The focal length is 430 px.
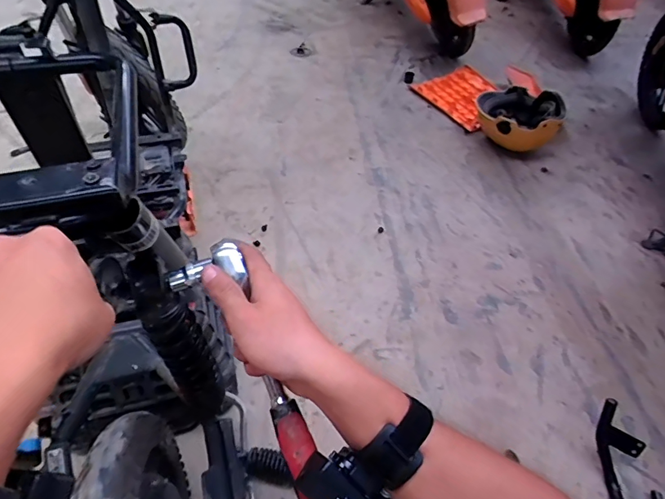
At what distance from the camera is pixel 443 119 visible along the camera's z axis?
1.537m

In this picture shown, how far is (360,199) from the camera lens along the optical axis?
4.039ft

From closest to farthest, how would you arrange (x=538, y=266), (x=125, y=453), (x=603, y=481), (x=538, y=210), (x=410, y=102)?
(x=125, y=453) < (x=603, y=481) < (x=538, y=266) < (x=538, y=210) < (x=410, y=102)

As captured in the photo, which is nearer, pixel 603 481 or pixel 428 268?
pixel 603 481

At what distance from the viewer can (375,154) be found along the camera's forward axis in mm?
1366

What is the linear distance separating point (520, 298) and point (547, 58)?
1411 millimetres

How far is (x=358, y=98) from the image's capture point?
1559mm

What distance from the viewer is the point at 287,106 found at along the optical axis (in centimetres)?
147.1

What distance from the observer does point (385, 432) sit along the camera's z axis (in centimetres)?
30.1

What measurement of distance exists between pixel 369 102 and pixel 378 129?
0.414 feet

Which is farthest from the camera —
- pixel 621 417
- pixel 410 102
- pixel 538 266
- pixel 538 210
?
pixel 410 102

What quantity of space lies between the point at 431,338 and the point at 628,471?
430 mm

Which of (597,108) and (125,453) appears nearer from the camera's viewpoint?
(125,453)

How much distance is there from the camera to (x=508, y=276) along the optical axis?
1.089m

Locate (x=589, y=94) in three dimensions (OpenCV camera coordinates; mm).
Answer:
(1115, -672, 1869)

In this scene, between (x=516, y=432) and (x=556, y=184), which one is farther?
(x=556, y=184)

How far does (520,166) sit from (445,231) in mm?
422

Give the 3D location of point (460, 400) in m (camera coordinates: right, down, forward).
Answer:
(0.262, 0.307, 0.880)

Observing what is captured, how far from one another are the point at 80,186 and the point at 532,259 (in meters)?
1.123

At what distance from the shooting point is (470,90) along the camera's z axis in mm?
1673

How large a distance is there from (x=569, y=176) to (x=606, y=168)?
14.3 centimetres

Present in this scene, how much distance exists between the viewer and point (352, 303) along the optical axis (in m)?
1.008

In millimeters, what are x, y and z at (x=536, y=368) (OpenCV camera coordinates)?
(444, 257, 937)
